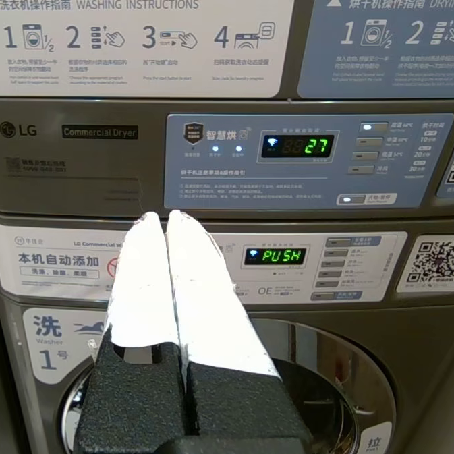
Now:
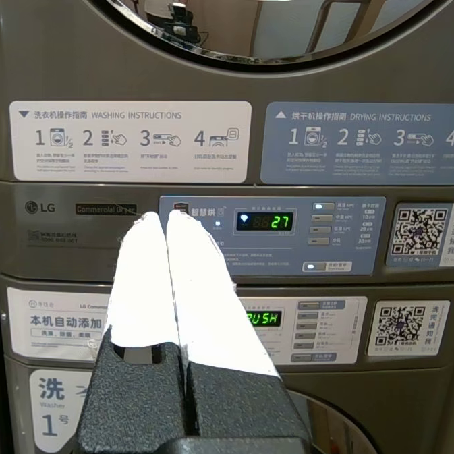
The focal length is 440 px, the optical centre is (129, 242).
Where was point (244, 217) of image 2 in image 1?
[272, 141]
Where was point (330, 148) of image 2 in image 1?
[394, 49]
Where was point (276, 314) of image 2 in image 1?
[300, 252]
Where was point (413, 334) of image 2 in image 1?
[452, 271]
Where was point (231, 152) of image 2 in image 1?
[262, 55]
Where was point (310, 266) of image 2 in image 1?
[347, 198]
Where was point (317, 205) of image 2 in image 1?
[365, 125]
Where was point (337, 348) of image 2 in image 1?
[364, 286]
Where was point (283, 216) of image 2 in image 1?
[321, 139]
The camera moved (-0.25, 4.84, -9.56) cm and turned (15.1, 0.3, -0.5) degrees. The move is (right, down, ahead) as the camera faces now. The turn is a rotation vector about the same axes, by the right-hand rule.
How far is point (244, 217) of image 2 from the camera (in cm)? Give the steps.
Same point in image 1: (272, 141)
Lens distortion: small
With the camera's turn undone = (272, 141) rotated by (-15.1, -0.3, 0.5) degrees = (266, 260)
Disparity in y = 260 − 217 = 43 px
Pixels from centre = 260 − 242 = 18 px
Depth = (focal length × move down − pixels from centre × move ahead) ÷ disparity = (440 × 4.84 − 18 × (-9.56)) ÷ 43 = (2129.6 − (-172.08)) ÷ 43 = 2301.68 ÷ 43 = 53.5 cm
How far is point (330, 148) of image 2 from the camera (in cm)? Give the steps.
Same point in image 1: (394, 49)
Lens distortion: small
With the camera's turn undone = (394, 49) rotated by (-15.1, -0.3, 0.5) degrees = (373, 178)
Disparity in x = 373 − 330 = 43 px
Pixels from centre = 373 − 129 = 244 px
Depth = (focal length × move right − pixels from centre × move ahead) ÷ disparity = (440 × (-0.25) − 244 × (-9.56)) ÷ 43 = (-110 − (-2332.64)) ÷ 43 = 2222.64 ÷ 43 = 51.7 cm
